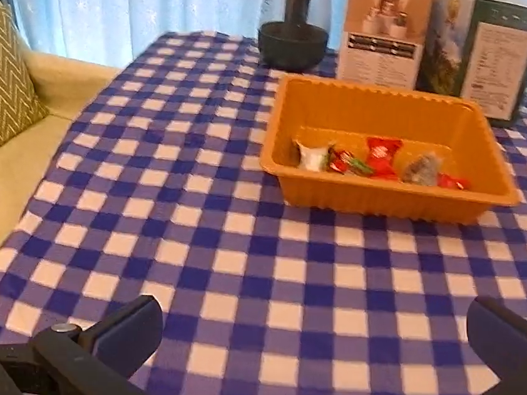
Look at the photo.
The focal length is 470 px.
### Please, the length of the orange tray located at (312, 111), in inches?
around 10.9 in

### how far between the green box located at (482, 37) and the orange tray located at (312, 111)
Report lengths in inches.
around 10.9 in

